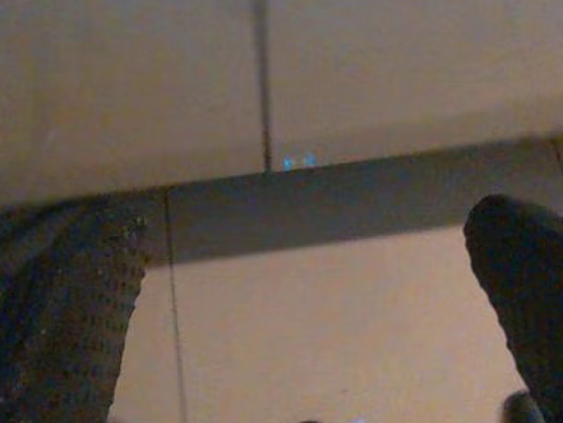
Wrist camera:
distance from camera to pixel <88, 363> ... 75 mm
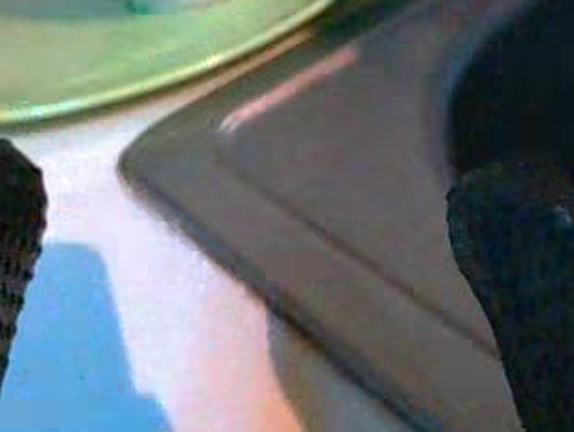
distance from camera to pixel <454, 72> ... 215 mm
